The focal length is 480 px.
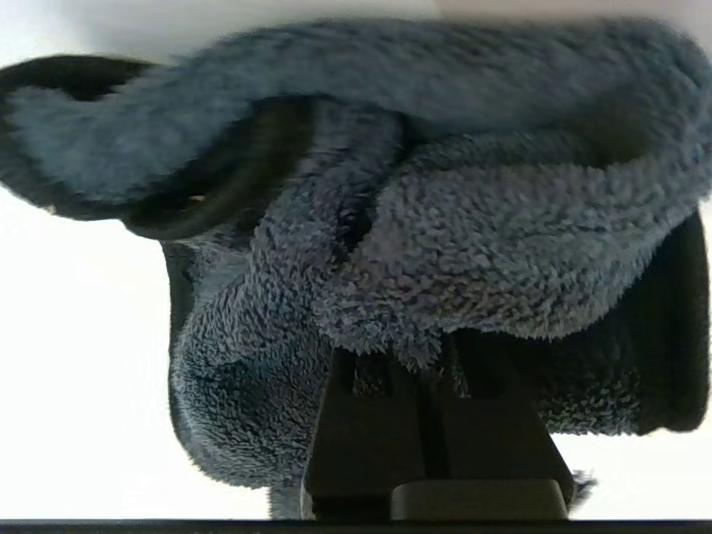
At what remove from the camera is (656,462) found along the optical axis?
0.14m

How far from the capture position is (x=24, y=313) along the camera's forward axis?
15.7 centimetres

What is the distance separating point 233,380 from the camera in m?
0.12

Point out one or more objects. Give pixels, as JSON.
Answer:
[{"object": "towel", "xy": [405, 245]}]

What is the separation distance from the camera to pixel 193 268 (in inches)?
4.65

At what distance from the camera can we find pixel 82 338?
0.16 metres

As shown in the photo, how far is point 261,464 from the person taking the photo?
121 mm
